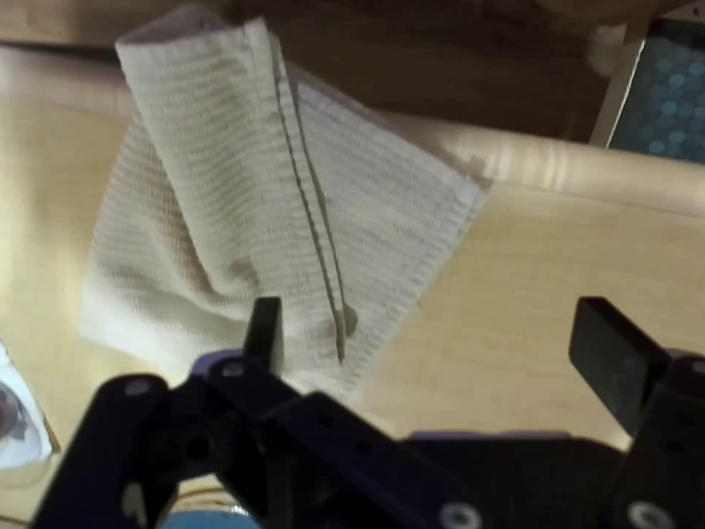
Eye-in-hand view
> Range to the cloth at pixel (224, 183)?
Around 0.287 m.
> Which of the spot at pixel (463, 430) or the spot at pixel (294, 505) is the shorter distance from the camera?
The spot at pixel (294, 505).
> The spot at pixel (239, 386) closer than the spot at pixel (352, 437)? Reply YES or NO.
NO.
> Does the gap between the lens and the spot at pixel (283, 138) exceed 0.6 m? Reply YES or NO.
NO.
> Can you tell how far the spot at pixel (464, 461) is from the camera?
Around 0.092 m.
